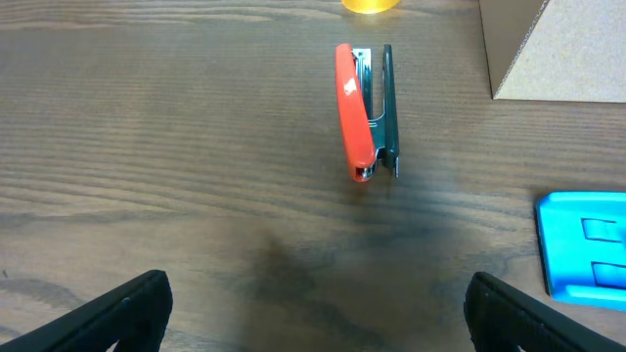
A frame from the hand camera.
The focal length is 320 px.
**Question:** Estimate the distance from the camera to the point at (454, 160).
(A) 6 centimetres (B) 11 centimetres (C) 19 centimetres
**Answer:** C

**Question:** Estimate the distance from the camera to the point at (49, 80).
(A) 91 centimetres (B) 50 centimetres (C) 27 centimetres (D) 15 centimetres
**Answer:** C

**Question:** Estimate the distance from the camera to the point at (330, 221).
(A) 19 centimetres (B) 31 centimetres (C) 7 centimetres (D) 11 centimetres
**Answer:** A

**Question:** Estimate the distance from the camera to the point at (189, 227).
(A) 40 centimetres (B) 80 centimetres (C) 20 centimetres (D) 10 centimetres
**Answer:** C

